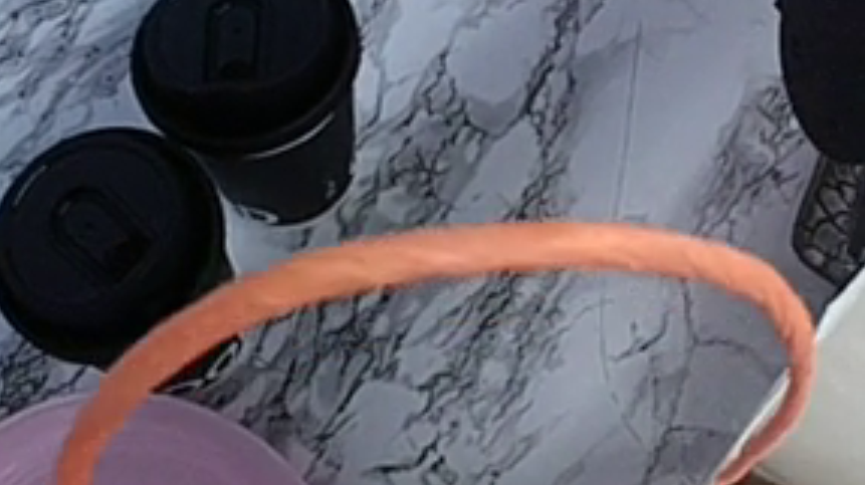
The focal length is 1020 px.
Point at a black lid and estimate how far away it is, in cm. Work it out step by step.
Pixel: (103, 239)
Edge pixels: (6, 312), (198, 165)
Size in the image = √((198 - 6)² + (312 - 165)²) = 242 px
Physical size ≈ 8.5 cm
Distance = focal length · physical size / size in the image = 1020 · 8.5 / 242 = 35.8 cm
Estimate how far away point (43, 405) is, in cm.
40.1
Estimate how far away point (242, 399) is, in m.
0.427
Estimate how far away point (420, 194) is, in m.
0.470
